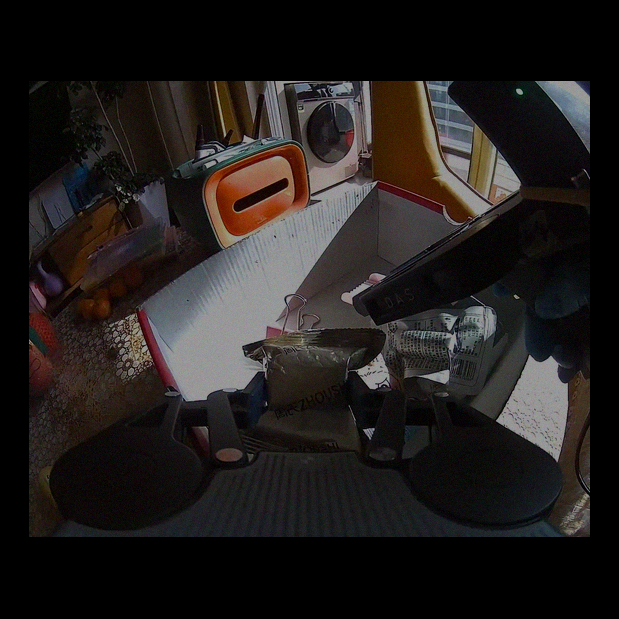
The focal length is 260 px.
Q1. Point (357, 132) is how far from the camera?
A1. ~171.3 cm

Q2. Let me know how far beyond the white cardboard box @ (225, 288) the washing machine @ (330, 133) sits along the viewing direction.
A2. ~130.7 cm

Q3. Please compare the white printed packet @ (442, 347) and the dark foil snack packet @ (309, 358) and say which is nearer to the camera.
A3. the dark foil snack packet

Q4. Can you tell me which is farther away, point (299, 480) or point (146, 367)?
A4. point (146, 367)

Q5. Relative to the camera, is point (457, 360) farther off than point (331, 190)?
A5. no

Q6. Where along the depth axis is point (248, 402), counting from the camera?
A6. ~10.1 cm

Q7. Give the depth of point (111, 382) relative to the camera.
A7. ~25.6 cm

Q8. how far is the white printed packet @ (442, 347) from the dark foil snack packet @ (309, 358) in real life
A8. ~10.9 cm

